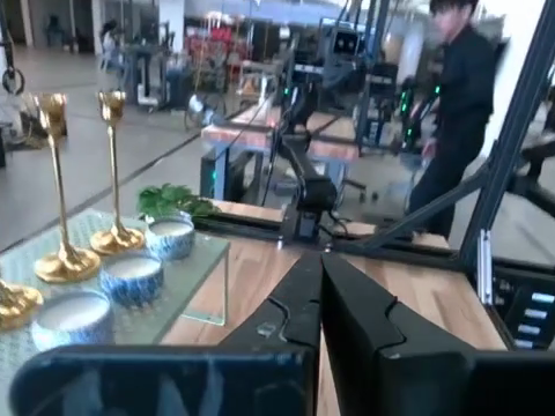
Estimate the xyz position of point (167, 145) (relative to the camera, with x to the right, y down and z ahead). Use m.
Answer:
(-1.310, -0.748, 4.481)

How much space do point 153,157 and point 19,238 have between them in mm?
1768

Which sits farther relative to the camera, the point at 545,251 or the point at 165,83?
the point at 165,83

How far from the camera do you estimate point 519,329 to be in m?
0.856

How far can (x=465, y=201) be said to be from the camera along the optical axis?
811mm

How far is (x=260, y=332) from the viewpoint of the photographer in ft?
0.205

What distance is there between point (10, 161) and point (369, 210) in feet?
11.165

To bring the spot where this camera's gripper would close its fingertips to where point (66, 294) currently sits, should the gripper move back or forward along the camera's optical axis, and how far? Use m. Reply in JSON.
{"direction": "forward", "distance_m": 0.256}

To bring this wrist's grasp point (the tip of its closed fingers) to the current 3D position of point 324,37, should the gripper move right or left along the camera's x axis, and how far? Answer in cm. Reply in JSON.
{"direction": "right", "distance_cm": 8.1}

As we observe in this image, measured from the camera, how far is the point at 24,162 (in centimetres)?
359.3

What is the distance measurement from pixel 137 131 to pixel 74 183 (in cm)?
173.5

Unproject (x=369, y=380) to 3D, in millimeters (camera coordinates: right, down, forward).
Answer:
(16, 29, 62)

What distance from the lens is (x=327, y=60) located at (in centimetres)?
69.6

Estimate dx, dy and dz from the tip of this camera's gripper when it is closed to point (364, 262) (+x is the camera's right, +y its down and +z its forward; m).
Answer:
(0.188, 0.106, 0.744)

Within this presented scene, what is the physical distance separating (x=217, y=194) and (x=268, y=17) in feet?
9.918

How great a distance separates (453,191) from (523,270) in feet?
0.907

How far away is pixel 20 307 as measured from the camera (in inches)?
14.57

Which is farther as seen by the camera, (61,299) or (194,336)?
(194,336)

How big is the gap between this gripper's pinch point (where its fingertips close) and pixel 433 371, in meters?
0.068

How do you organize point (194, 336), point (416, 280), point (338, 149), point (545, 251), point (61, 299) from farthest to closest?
1. point (545, 251)
2. point (338, 149)
3. point (416, 280)
4. point (194, 336)
5. point (61, 299)

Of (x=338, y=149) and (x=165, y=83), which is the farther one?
(x=165, y=83)

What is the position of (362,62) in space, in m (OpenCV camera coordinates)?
(0.150, -0.256, 0.659)

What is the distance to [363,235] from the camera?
3.145 ft

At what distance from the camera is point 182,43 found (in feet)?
15.365

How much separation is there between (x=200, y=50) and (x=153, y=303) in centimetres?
475.7

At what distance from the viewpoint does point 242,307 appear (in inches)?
26.01

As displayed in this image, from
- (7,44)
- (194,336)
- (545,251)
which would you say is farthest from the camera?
(7,44)
